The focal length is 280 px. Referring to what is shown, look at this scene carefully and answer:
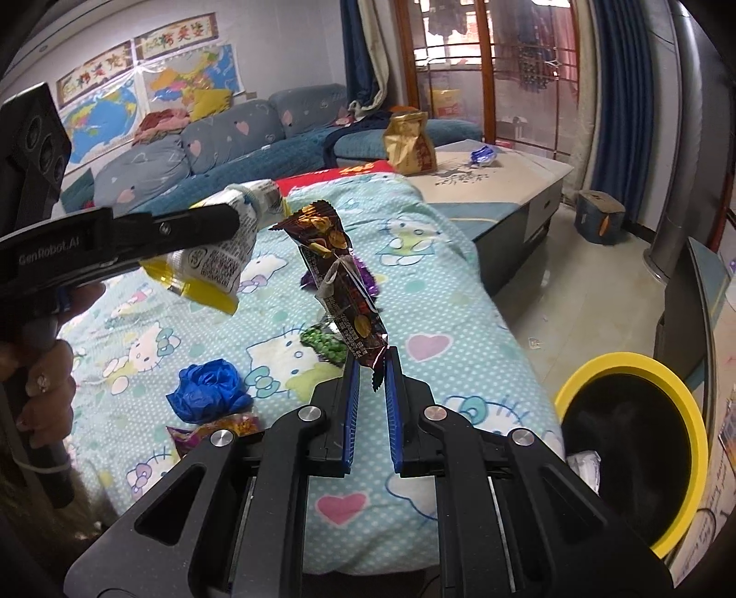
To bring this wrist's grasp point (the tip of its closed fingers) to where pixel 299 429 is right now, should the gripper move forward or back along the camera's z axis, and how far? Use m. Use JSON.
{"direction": "back", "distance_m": 0.059}

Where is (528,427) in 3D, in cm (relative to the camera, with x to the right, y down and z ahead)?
(11.5, 9.6, 16.3)

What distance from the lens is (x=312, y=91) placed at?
2436 mm

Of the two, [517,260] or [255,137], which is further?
[255,137]

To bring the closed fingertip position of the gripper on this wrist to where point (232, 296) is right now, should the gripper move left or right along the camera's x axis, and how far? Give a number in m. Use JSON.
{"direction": "left", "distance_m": 0.067}

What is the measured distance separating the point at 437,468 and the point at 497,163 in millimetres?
1354

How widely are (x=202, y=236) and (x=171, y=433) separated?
0.540 ft

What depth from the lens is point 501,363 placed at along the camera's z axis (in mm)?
208

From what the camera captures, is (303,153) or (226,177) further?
(303,153)

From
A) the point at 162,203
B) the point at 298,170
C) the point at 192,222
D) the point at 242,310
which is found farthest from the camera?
the point at 298,170

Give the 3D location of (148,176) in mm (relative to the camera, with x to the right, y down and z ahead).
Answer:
(-1886, -998, 1734)

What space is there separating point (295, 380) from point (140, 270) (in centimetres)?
47.7

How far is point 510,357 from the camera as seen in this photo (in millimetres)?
216

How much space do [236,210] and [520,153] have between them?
1587 mm

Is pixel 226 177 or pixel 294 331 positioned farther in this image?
pixel 226 177

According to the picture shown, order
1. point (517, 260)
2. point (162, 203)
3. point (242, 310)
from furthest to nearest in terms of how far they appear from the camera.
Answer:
point (162, 203) > point (517, 260) > point (242, 310)

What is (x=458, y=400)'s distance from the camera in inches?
7.41

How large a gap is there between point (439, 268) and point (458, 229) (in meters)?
0.132

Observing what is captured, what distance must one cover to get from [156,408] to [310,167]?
2.145 meters

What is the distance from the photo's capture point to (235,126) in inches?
82.11

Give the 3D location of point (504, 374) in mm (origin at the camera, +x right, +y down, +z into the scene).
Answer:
(108, 65, 200)

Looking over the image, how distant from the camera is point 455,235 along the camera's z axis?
40.1 cm

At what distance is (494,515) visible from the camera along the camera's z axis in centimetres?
4.1

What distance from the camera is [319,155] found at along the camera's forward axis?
6.779 ft

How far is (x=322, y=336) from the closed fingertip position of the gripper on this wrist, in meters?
0.122

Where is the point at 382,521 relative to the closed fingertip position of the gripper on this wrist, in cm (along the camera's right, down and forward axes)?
(0.7, 10.2, 0.1)

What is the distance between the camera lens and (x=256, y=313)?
0.974ft
